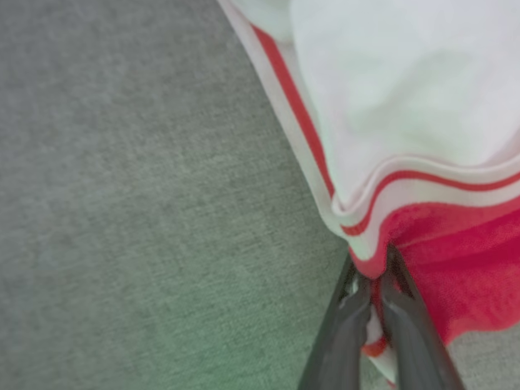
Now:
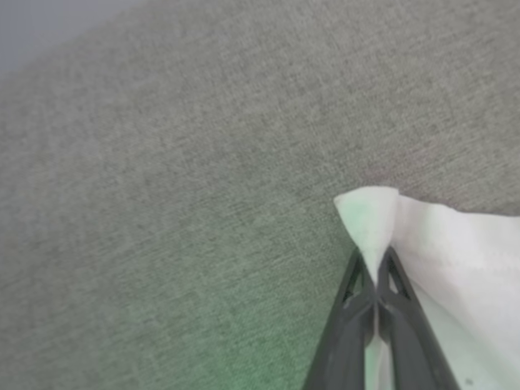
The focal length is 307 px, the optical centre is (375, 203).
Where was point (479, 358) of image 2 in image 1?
out of view
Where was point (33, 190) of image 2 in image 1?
out of view
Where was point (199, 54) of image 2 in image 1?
out of view
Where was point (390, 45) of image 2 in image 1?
out of view
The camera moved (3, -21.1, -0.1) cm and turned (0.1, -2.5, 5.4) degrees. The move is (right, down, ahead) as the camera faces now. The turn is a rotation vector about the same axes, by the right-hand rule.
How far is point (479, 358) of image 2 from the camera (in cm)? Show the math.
In image 1: out of view, so can't triangulate
Depth by eye ~ 9.5 cm
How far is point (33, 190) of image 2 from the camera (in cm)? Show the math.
In image 1: out of view, so can't triangulate
Depth by eye ~ 10.0 cm
